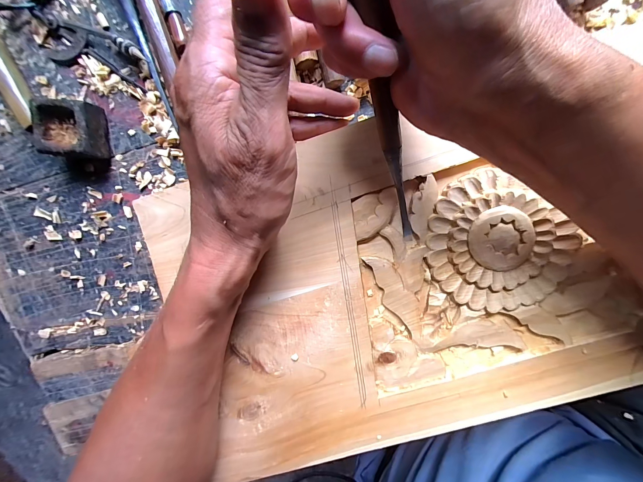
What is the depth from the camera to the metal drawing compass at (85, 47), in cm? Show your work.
Edges: (31, 11), (145, 90)
Physical size across the view ≈ 12.1 cm
Apparent size = √((145 - 31)² + (90 - 11)²) = 139 px
Focal length ≈ 280 px
Distance = focal length × physical size / apparent size = 280 × 12.1 / 139 = 24.4 cm
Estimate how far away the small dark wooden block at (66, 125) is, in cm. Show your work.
Edges: (31, 128), (108, 128)
Physical size across the view ≈ 6.8 cm
Apparent size = 108 - 31 = 77 px
Distance = focal length × physical size / apparent size = 280 × 6.8 / 77 = 24.7 cm
